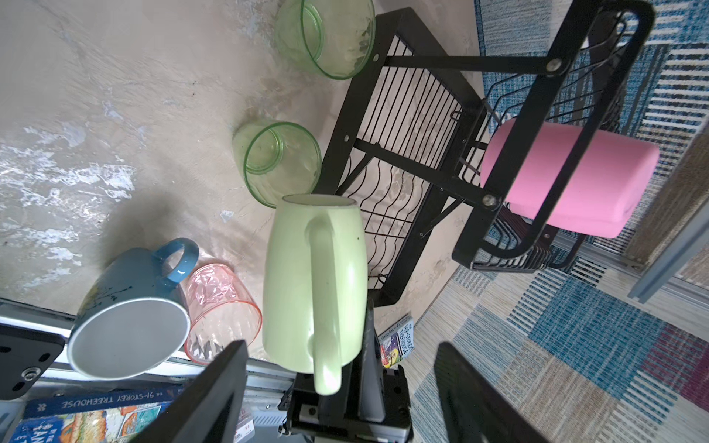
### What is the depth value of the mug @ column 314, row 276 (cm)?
Approximately 13.8 centimetres

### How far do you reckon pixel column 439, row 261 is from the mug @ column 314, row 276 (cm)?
Approximately 67.7 centimetres

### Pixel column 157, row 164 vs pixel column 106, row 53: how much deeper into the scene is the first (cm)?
Approximately 4.8 centimetres

